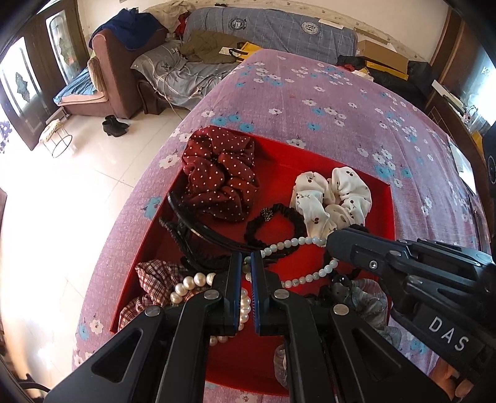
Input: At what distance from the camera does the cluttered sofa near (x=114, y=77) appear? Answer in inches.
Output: Roughly 37.4 in from the viewpoint.
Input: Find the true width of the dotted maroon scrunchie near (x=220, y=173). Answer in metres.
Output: About 0.077 m.
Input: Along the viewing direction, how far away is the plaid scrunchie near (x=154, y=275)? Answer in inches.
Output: I'd estimate 5.1 in.
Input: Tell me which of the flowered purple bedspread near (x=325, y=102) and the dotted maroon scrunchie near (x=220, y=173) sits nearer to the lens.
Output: The dotted maroon scrunchie sits closer.
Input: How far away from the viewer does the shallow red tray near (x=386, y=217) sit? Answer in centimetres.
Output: Approximately 18.2 cm.
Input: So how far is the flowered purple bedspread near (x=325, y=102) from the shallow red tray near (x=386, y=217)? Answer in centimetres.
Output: Best guess: 26.0 cm.
